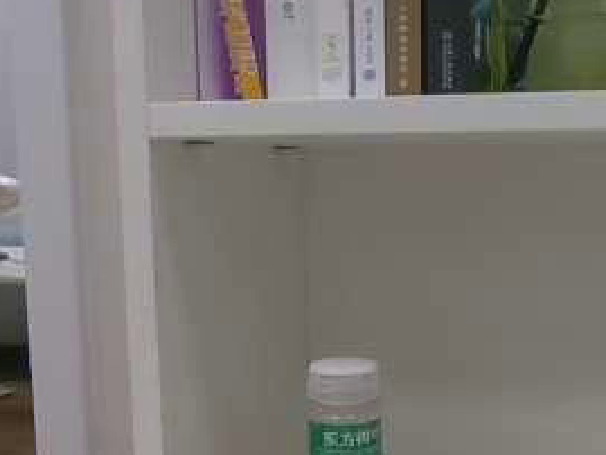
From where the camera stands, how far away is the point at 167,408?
49.8 cm

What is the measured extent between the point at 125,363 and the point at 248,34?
0.375m

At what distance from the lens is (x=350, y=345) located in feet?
2.308

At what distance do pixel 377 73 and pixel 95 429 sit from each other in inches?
18.38

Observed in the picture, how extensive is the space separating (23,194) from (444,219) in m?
0.373

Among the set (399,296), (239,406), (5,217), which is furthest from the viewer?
(5,217)

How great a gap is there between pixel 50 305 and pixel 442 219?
359 mm

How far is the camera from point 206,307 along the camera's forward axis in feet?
1.787

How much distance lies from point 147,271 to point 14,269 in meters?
2.851

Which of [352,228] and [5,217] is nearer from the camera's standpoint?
[352,228]

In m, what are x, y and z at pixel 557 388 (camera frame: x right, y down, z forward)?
(0.193, 0.122, 0.650)

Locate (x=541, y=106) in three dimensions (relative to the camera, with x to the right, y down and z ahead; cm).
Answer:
(11.3, -5.7, 41.5)

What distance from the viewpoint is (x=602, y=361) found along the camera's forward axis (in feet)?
2.092

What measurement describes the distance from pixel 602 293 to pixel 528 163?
111 mm

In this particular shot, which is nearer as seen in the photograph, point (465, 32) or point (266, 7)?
point (465, 32)

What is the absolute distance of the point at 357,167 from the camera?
69.1 centimetres

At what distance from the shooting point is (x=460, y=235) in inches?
26.30

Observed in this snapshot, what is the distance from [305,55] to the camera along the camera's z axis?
511 mm

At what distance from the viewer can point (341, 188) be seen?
69.7 cm

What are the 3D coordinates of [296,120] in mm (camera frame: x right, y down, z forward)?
(-3, -54, 458)

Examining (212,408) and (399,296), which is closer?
(212,408)

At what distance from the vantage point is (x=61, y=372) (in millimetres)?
802

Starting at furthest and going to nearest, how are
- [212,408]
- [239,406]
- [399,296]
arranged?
[399,296], [239,406], [212,408]
